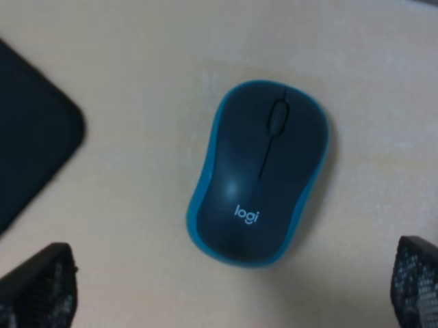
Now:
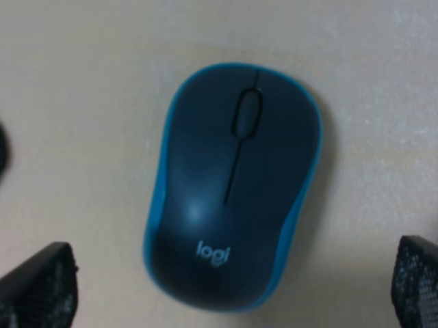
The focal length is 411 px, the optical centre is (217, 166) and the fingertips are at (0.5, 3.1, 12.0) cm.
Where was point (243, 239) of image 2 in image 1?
[269, 206]
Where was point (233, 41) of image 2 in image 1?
[266, 64]
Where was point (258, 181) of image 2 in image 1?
[283, 166]
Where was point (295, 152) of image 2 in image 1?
[310, 148]
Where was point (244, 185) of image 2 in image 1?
[273, 167]
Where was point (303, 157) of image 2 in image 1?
[315, 152]
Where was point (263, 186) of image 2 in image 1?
[286, 170]
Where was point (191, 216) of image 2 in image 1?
[233, 185]
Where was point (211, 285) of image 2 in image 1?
[242, 240]
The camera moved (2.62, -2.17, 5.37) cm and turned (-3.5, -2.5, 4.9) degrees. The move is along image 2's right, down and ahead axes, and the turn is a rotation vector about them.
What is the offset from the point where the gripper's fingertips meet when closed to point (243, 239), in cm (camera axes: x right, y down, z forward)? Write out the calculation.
Same point in image 1: (269, 206)
Lens distortion: small
Corrected for the turn = (269, 206) rotated by (3.5, 2.5, -4.9) degrees = (289, 176)
Shift in y = 176 - 239 = -63 px
Pixels from centre = 176 - 166 = 10 px
Depth = (focal length · move down - pixels from centre · move ahead) / shift = (411 · (-2.17) - 10 · 5.37) / (-63) = (-891.87 - 53.7) / (-63) = -945.57 / (-63) = 15.0 cm
Right of the camera = (x - centre x) · depth / focal length = (243 - 217) · 15.0 / 411 = 0.9 cm
Down from the camera = (y - centre y) · depth / focal length = (239 - 166) · 15.0 / 411 = 2.7 cm
From the fingertips = (right, down, depth) - fingertips = (0.9, 2.7, 15.0) - (0.5, 3.1, 12.0) = (0.4, -0.4, 3.0) cm
Between the fingers? no
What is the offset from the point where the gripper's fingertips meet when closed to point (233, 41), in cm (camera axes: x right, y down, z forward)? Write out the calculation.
Same point in image 1: (266, 64)
Lens distortion: small
Corrected for the turn = (266, 64) rotated by (3.5, 2.5, -4.9) degrees = (275, 32)
Shift in x = 275 - 233 = 42 px
Pixels from centre = 275 - 217 = 58 px
Depth = (focal length · move right - pixels from centre · move ahead) / shift = (411 · 2.62 - 58 · 5.37) / 42 = (1076.82 - 311.46) / 42 = 765.36 / 42 = 18.2 cm
Right of the camera = (x - centre x) · depth / focal length = (233 - 217) · 18.2 / 411 = 0.7 cm
Down from the camera = (y - centre y) · depth / focal length = (41 - 166) · 18.2 / 411 = -5.5 cm
From the fingertips = (right, down, depth) - fingertips = (0.7, -5.5, 18.2) - (0.5, 3.1, 12.0) = (0.2, -8.6, 6.2) cm
Between the fingers? no
